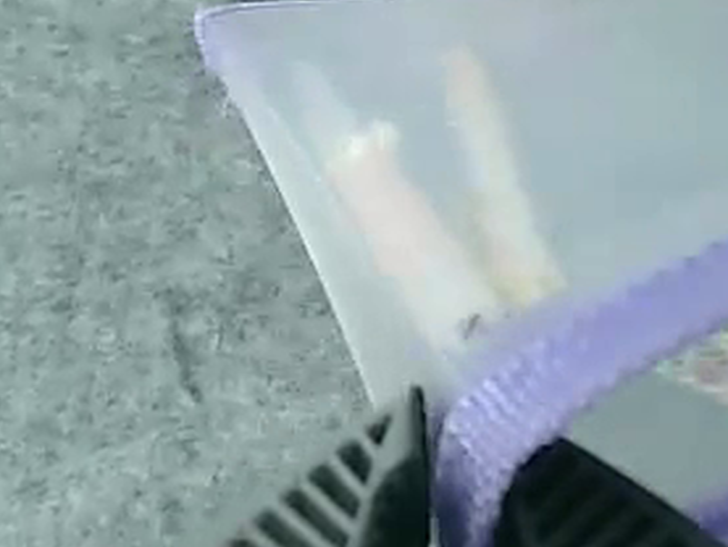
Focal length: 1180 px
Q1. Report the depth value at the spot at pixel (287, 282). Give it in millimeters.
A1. 293 mm

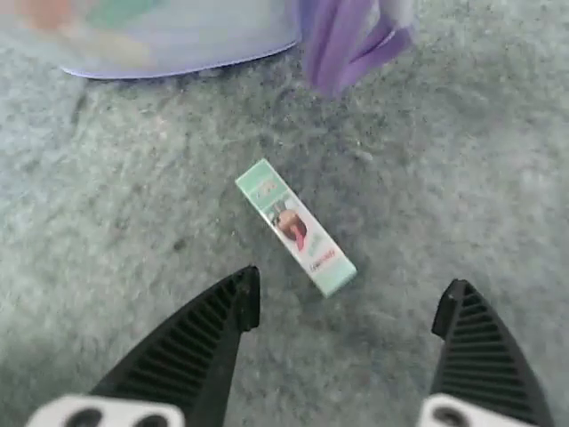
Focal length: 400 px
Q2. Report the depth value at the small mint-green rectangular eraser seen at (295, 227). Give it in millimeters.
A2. 169 mm

